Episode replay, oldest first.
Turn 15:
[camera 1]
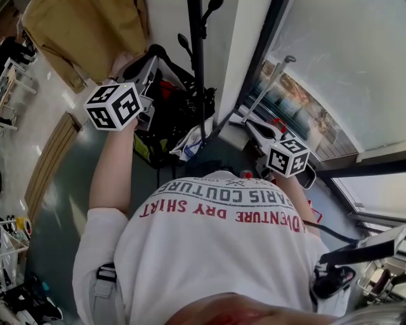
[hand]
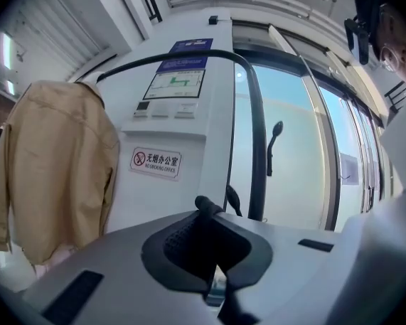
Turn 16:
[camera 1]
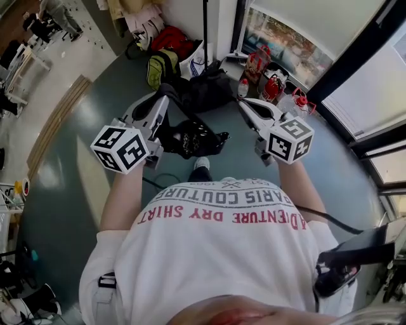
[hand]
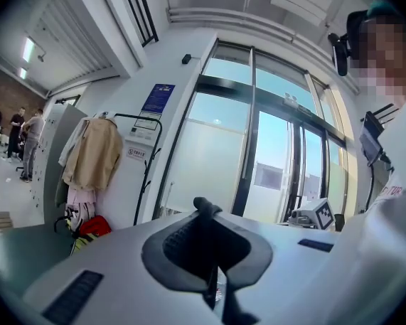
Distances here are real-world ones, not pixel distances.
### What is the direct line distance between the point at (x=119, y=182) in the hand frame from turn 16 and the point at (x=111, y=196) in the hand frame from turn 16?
Roughly 212 mm in a straight line.

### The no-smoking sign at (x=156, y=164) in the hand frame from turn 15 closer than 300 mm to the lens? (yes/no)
No

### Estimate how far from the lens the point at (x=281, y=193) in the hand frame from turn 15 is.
The camera is 645 mm from the point at (x=281, y=193) in the hand frame from turn 15.

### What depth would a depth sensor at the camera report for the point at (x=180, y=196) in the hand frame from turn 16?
1327 mm or so.

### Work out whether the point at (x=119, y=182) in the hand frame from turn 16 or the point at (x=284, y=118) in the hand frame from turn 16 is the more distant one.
That would be the point at (x=284, y=118) in the hand frame from turn 16.

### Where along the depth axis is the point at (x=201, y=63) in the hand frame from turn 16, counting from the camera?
Close to 1410 mm.

